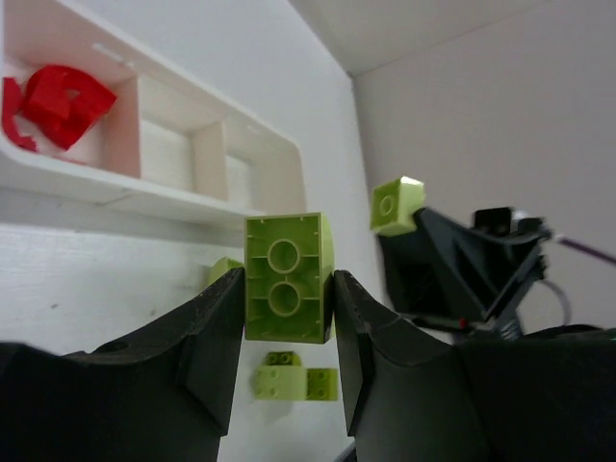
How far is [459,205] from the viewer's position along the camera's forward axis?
2.469ft

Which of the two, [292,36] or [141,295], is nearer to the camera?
[141,295]

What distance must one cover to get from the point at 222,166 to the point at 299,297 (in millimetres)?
210

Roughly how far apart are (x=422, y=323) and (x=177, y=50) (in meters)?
0.330

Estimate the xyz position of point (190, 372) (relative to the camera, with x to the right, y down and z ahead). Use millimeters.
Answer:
(-23, 26, 72)

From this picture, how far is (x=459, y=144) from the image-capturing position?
765mm

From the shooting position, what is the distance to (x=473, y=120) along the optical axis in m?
0.758

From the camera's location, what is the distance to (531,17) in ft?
2.379

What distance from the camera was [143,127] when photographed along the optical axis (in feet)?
0.979

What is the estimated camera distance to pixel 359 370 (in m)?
0.078

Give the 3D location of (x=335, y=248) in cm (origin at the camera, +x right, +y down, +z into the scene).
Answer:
(4.1, 2.0, 59.9)

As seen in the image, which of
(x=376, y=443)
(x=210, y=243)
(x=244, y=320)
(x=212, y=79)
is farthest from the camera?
(x=212, y=79)

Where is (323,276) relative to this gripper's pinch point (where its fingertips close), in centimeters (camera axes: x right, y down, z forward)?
(1.1, -0.1, -0.5)

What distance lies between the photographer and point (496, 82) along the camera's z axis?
74.4cm

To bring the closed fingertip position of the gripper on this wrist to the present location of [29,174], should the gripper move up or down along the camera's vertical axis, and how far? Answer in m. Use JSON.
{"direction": "up", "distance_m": 0.047}

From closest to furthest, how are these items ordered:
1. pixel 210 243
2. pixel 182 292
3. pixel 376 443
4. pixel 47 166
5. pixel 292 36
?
1. pixel 376 443
2. pixel 47 166
3. pixel 182 292
4. pixel 210 243
5. pixel 292 36

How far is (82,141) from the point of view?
0.249m

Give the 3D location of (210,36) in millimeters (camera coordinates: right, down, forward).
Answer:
(-108, -218, 407)

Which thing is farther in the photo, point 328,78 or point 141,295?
point 328,78

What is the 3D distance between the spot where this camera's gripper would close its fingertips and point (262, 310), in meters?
0.019

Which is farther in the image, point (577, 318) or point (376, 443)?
point (577, 318)

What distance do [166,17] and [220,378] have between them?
1.209 feet

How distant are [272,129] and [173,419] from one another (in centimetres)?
33.2

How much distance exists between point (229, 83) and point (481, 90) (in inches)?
22.21

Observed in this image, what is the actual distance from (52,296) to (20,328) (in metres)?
0.023

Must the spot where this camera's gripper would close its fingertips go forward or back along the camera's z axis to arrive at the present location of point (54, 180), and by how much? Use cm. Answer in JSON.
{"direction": "forward", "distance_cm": 4.5}

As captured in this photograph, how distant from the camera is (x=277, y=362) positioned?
0.384 meters
